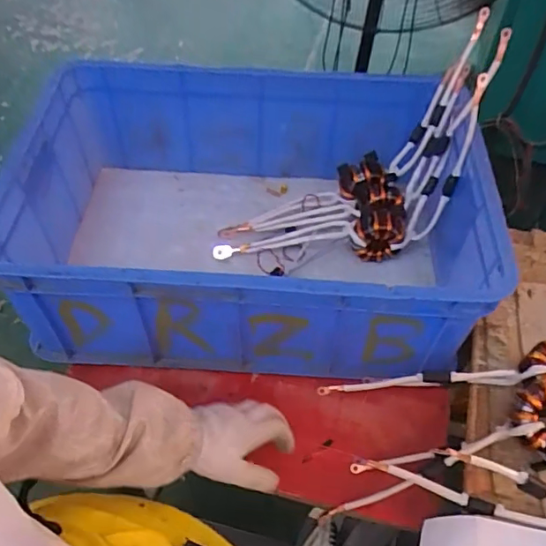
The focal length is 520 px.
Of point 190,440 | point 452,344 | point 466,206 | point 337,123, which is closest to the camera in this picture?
point 190,440

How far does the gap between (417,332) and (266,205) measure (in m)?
0.381

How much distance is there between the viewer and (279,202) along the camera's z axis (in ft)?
2.952

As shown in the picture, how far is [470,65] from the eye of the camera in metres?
0.778

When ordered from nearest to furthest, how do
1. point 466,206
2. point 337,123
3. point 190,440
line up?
point 190,440, point 466,206, point 337,123

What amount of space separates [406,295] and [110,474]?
347mm

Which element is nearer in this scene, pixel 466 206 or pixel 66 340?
pixel 66 340

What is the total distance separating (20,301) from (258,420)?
31.2cm

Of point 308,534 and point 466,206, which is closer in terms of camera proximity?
point 466,206

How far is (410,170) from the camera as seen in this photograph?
0.844 meters

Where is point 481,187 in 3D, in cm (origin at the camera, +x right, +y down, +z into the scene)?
(25.9, -10.3, 67.2)

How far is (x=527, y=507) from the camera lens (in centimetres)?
54.4

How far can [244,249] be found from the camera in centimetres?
82.3

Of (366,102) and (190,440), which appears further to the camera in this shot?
(366,102)

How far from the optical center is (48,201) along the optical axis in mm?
745

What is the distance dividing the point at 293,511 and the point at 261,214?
611 millimetres

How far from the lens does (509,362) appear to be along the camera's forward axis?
679mm

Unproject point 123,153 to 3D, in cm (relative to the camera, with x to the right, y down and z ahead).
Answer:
(-26.2, -20.5, 93.8)

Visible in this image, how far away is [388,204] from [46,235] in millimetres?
502

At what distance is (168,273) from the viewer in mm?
555

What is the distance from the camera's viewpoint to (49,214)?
74.9cm

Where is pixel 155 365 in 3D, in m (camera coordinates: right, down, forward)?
(-0.163, 0.129, 0.703)

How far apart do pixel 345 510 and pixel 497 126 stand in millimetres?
1577
